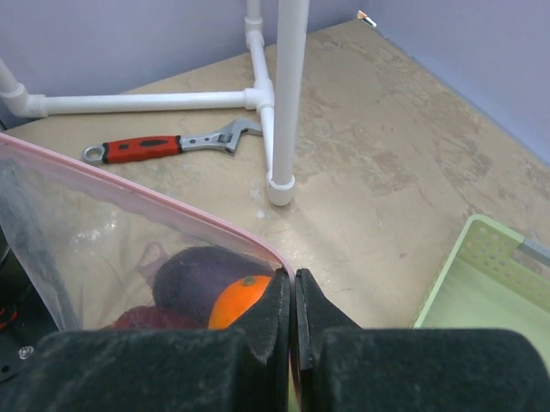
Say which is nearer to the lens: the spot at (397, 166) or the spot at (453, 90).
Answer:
the spot at (397, 166)
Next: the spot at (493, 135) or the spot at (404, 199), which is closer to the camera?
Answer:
the spot at (404, 199)
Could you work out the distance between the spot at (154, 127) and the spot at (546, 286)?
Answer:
about 57.8 cm
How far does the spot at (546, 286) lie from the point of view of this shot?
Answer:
about 42.3 cm
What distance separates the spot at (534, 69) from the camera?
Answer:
about 58.0 cm
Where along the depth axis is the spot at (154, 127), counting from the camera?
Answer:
about 58.6 cm
